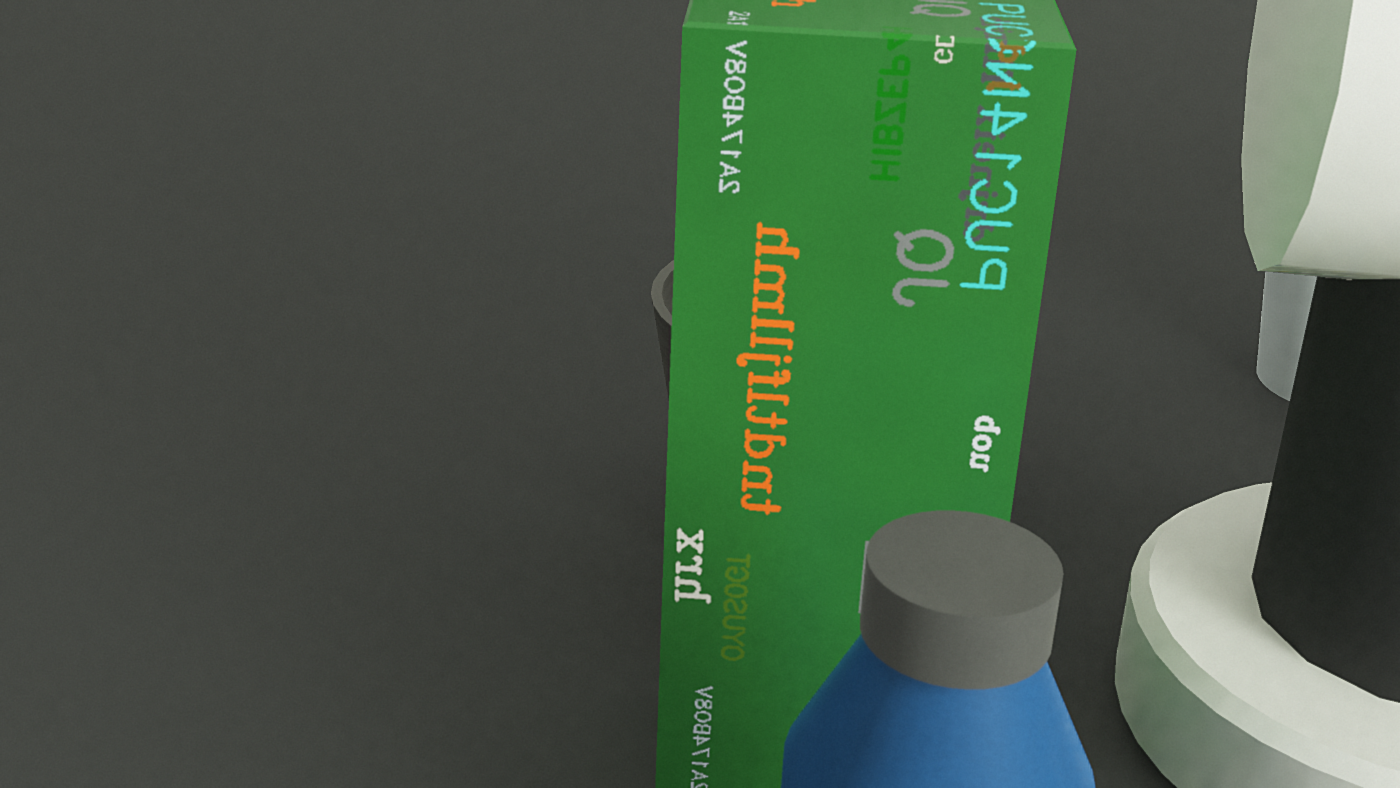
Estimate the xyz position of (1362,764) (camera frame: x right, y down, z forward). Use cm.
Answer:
(14.3, 8.0, 38.1)

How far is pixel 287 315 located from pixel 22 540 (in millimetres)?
162

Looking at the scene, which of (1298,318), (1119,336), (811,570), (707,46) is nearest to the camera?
(707,46)

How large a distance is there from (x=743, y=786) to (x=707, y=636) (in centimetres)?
3.9

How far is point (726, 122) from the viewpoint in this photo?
0.31 meters

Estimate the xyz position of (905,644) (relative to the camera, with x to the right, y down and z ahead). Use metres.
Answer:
(0.031, 0.037, 0.263)

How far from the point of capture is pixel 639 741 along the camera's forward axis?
43.2 centimetres

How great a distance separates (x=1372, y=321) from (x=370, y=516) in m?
0.28

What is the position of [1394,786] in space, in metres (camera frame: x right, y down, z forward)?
(0.149, 0.084, 0.378)

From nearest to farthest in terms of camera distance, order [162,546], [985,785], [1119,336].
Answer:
[985,785] < [162,546] < [1119,336]

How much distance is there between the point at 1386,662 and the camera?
397mm

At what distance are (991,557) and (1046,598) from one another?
1.3cm

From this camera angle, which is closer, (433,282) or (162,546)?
(162,546)

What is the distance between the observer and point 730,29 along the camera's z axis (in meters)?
0.30

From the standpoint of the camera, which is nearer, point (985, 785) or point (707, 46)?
point (985, 785)

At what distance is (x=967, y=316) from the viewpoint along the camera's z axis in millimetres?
323

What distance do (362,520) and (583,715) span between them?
0.11 metres

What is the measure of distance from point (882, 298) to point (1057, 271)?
1.312 feet

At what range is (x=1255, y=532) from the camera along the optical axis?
1.523ft

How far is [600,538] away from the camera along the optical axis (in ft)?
1.69

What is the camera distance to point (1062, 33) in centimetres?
30.4

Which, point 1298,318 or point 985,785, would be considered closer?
point 985,785

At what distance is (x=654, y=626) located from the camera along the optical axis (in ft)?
1.56
